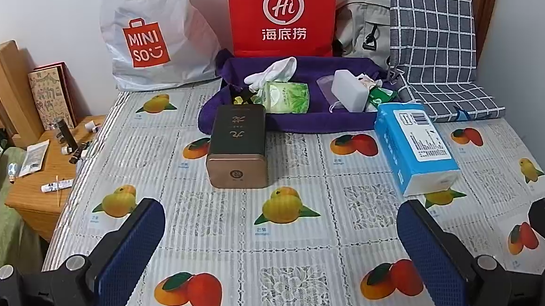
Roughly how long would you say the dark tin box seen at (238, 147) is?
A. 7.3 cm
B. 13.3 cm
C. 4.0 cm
B
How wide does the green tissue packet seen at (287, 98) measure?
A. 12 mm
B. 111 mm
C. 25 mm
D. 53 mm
D
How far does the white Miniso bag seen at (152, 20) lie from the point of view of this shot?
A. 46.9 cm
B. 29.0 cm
A
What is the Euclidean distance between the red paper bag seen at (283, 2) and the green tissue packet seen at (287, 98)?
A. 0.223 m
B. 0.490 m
A
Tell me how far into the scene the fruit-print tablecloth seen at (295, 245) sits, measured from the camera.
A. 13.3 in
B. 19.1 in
A
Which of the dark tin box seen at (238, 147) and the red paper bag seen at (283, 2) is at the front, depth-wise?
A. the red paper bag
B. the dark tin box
B
